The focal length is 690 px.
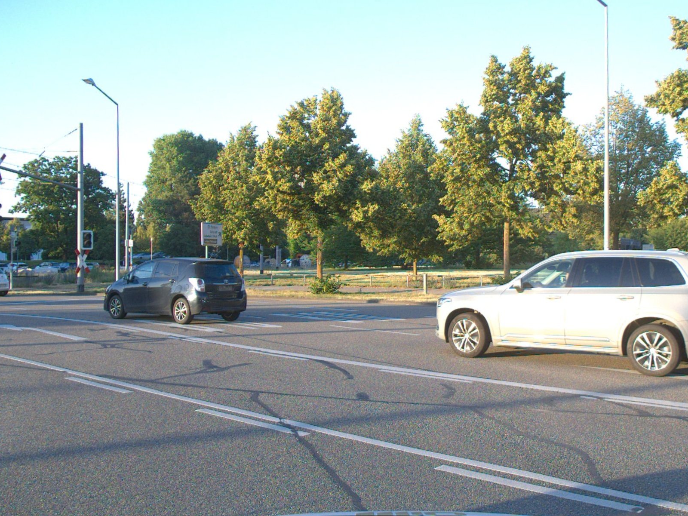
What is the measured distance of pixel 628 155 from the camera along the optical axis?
30.4m

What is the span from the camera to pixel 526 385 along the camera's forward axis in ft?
29.2

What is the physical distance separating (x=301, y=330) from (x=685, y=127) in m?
13.3

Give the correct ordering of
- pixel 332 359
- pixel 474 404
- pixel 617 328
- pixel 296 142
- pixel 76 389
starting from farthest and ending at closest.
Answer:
1. pixel 296 142
2. pixel 332 359
3. pixel 617 328
4. pixel 76 389
5. pixel 474 404

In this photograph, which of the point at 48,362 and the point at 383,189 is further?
the point at 383,189

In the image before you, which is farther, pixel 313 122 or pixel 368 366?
pixel 313 122

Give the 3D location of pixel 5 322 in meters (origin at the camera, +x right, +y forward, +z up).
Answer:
(-8.60, 18.07, -1.57)

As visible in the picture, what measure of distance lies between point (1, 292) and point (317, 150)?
54.4ft

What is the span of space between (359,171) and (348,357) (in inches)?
901

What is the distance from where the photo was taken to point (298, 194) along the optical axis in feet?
107

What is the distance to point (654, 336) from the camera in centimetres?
977

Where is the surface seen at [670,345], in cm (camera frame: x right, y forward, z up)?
(460, 961, -117)

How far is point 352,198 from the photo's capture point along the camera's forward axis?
32.4 metres

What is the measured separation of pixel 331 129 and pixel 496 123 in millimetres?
9145

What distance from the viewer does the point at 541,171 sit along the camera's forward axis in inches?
1070

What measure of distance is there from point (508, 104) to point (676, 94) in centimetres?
892

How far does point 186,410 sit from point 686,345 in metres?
6.82

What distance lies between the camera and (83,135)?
3781 centimetres

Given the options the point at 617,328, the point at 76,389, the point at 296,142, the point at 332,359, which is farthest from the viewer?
the point at 296,142

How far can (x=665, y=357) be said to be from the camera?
378 inches

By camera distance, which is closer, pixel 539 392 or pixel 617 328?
pixel 539 392

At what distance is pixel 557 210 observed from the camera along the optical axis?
25089 millimetres

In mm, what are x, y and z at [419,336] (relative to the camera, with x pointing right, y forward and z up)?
(1622, 14909, -1609)
